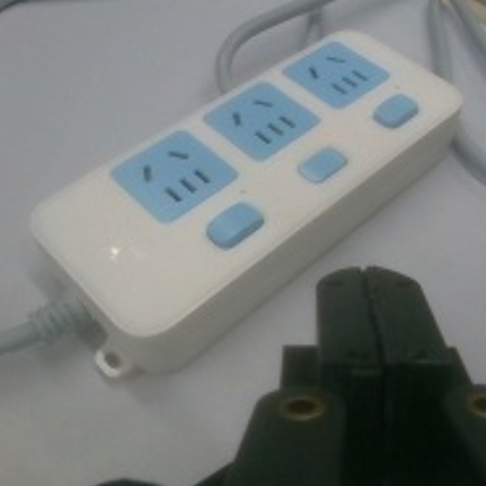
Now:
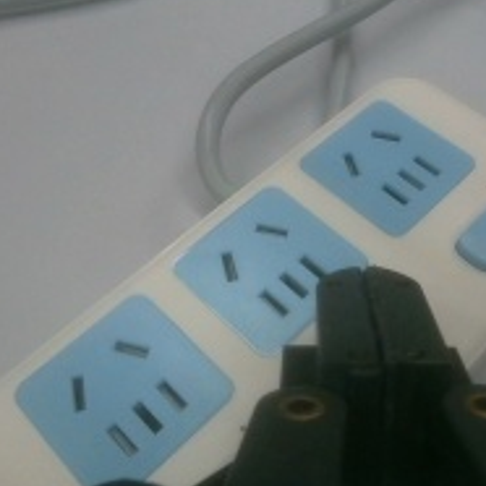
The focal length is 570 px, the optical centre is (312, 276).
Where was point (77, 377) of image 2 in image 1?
[146, 166]
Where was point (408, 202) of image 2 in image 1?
[347, 93]
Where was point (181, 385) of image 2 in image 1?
[207, 172]
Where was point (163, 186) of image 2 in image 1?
[190, 99]
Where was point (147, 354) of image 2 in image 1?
[187, 157]
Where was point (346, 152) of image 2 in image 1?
[310, 67]
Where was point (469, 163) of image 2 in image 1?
[385, 75]
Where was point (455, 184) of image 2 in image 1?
[376, 85]
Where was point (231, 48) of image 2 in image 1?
[238, 21]
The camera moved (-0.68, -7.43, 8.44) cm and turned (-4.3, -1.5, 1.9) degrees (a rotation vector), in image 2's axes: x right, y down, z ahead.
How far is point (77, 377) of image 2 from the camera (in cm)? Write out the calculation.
Same point in image 1: (146, 166)
Lens distortion: small
Corrected for the turn = (146, 166) rotated by (4.3, 1.5, -1.9) degrees = (155, 127)
Shift in y = 127 − 377 = -250 px
Pixels from centre = 127 − 276 = -149 px
Depth = (focal length × move down − pixels from centre × move ahead) / shift = (570 × (-7.43) − (-149) × 8.44) / (-250) = (-4235.1 − (-1257.56)) / (-250) = -2977.54 / (-250) = 11.9 cm
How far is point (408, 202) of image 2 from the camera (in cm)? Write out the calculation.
Same point in image 1: (347, 93)
Lens distortion: small
Corrected for the turn = (347, 93) rotated by (4.3, 1.5, -1.9) degrees = (356, 43)
Shift in y = 43 − 202 = -159 px
Pixels from centre = 43 − 276 = -233 px
Depth = (focal length × move down − pixels from centre × move ahead) / shift = (570 × (-7.43) − (-233) × 8.44) / (-159) = (-4235.1 − (-1966.52)) / (-159) = -2268.58 / (-159) = 14.3 cm
